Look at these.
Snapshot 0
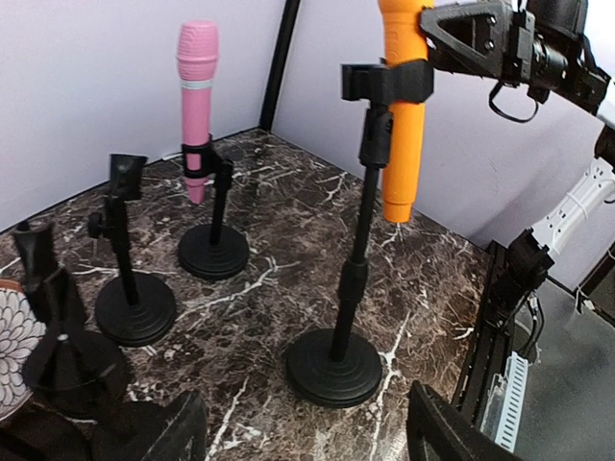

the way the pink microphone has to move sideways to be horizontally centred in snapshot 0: right.
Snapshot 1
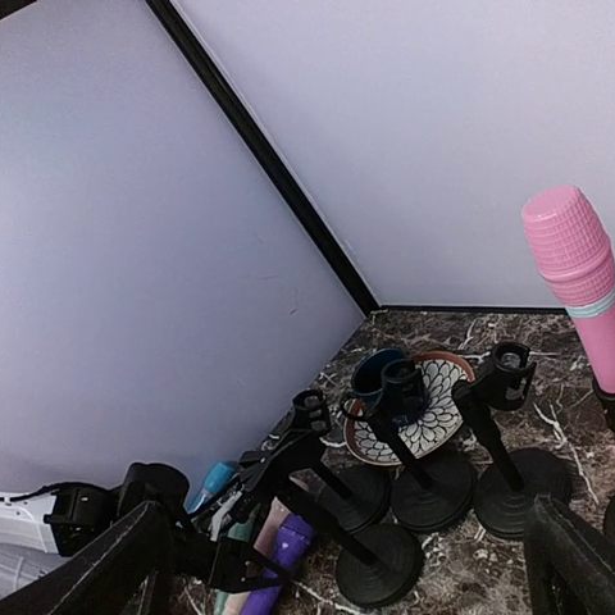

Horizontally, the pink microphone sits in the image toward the right.
